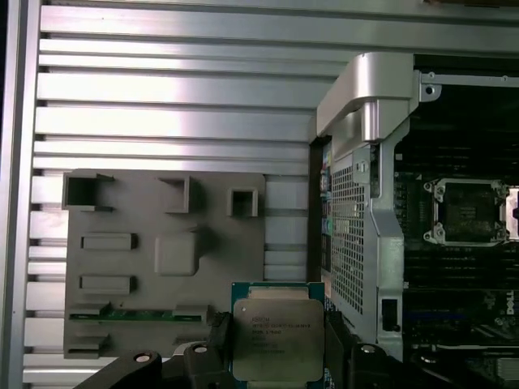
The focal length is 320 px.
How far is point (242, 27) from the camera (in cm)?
37.5
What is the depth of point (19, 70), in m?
0.365
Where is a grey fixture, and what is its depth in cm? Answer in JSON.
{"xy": [162, 258], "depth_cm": 21.9}
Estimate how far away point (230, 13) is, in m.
0.375
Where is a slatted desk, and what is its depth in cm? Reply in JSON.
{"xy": [162, 97], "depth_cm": 36.9}
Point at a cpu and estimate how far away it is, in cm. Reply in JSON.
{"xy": [278, 340], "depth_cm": 14.9}
